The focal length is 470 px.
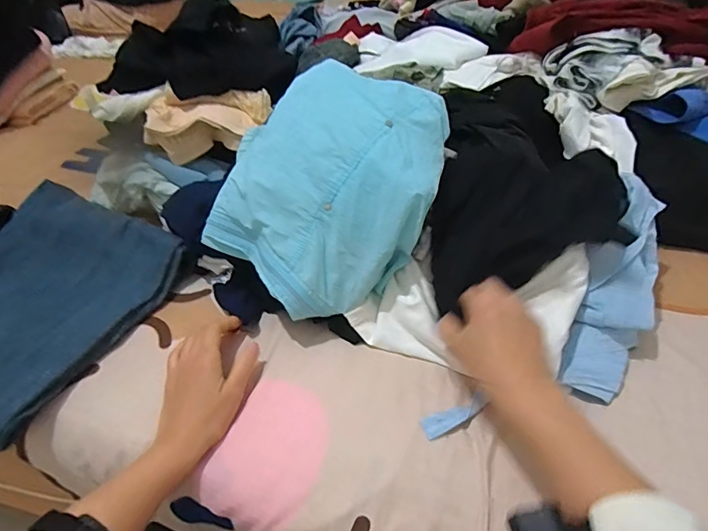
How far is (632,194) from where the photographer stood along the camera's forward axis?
509mm

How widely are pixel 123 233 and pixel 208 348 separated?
0.26 m

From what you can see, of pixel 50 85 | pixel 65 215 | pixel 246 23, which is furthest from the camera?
pixel 50 85

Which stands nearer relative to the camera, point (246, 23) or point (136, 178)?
point (136, 178)

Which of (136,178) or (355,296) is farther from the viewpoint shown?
(136,178)

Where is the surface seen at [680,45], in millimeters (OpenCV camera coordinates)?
(468, -316, 678)

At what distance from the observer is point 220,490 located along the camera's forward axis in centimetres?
43.5

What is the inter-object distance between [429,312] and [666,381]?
0.23 metres

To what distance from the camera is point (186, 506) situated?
459mm

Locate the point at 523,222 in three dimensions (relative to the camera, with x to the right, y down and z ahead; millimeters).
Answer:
(165, -42, 458)

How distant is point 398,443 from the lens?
0.43 meters

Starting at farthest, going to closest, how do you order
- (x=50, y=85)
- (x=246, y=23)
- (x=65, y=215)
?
1. (x=50, y=85)
2. (x=246, y=23)
3. (x=65, y=215)

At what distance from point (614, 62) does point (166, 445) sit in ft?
2.31

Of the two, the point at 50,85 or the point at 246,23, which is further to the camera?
the point at 50,85

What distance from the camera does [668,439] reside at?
41.3 cm

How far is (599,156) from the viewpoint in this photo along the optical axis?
1.730 feet

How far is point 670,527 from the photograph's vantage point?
0.908 feet

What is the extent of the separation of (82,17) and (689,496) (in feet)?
5.84

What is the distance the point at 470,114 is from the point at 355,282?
11.10 inches

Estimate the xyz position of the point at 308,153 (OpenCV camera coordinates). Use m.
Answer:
(-0.050, -0.120, 0.497)

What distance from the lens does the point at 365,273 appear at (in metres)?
0.49

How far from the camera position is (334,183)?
1.611 feet

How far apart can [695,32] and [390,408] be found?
694 mm
